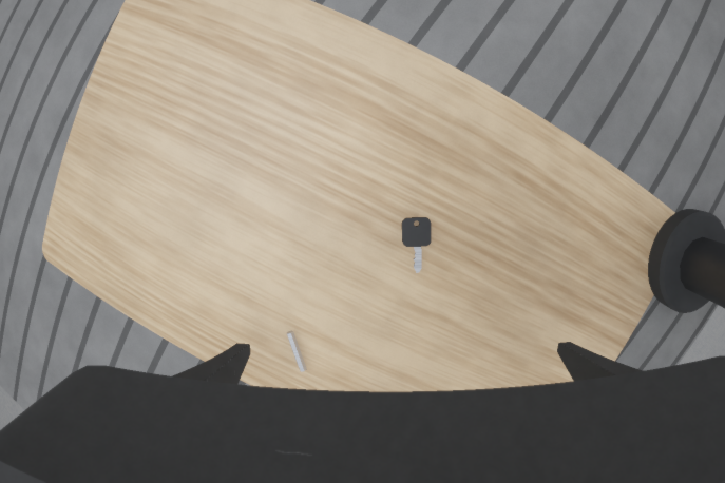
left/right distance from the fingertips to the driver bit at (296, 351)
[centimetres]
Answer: 7.2 centimetres left.
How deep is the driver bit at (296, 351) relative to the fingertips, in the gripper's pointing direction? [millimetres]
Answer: 158 millimetres.
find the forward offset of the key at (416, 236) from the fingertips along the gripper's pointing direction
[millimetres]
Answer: 161 millimetres.
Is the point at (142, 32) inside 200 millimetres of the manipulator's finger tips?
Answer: No.
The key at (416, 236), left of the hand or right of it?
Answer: Right.
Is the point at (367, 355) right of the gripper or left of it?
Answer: Left.
